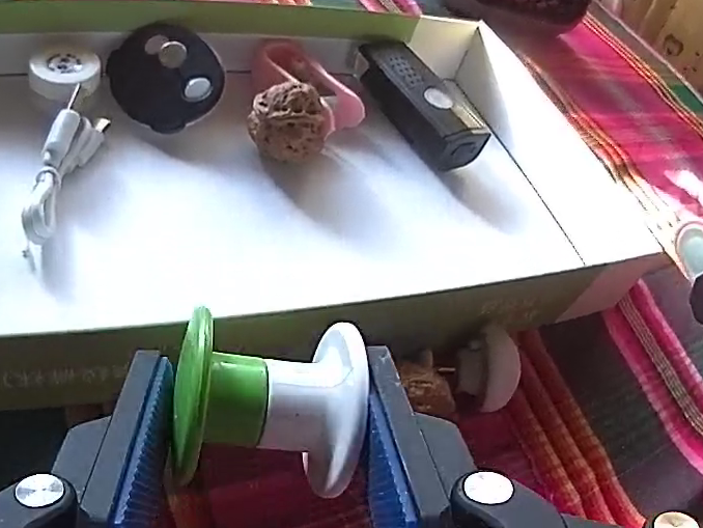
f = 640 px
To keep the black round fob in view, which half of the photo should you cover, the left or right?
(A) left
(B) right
B
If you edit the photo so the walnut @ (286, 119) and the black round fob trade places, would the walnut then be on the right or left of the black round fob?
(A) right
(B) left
B
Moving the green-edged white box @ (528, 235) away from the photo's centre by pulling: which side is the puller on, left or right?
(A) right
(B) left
A
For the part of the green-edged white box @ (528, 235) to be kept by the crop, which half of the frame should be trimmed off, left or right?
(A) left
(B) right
A
